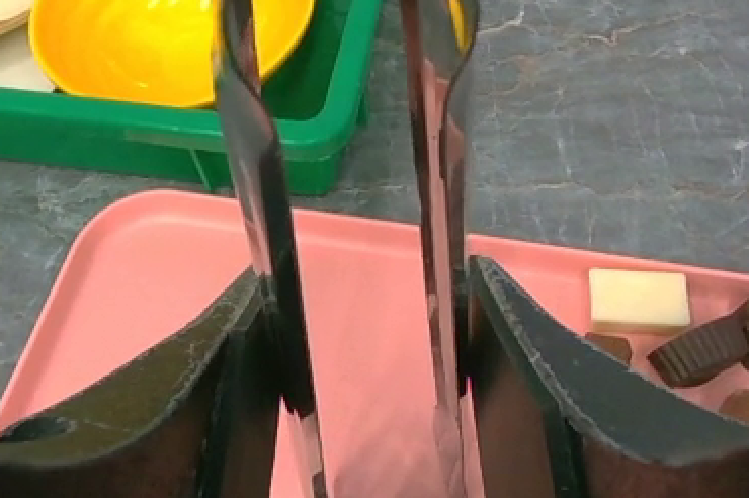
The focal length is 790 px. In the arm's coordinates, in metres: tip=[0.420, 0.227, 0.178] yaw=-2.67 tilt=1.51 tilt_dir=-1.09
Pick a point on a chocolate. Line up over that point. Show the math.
Chocolate: at (707, 349)
Going straight down, the gripper lands at: (404, 496)
Error right in the image ≈ 0.109 m
Error up in the image ≈ 0.042 m
Image right, in the arm's axes = (cos(yaw), sin(yaw)) = (cos(-2.67), sin(-2.67)) = (-0.891, -0.454)
Image up, in the arm's axes = (-sin(yaw), cos(yaw)) = (0.454, -0.891)
Move = error right * image right + error up * image up = 0.109 * (-0.891, -0.454) + 0.042 * (0.454, -0.891) = (-0.078, -0.087) m
New position = tip + move = (0.420, 0.227) + (-0.078, -0.087) = (0.342, 0.140) m
Length of the move = sqrt((-0.078)^2 + (-0.087)^2) = 0.117 m
Lined up already (within 0.02 m)? 0.117 >= 0.02, so no
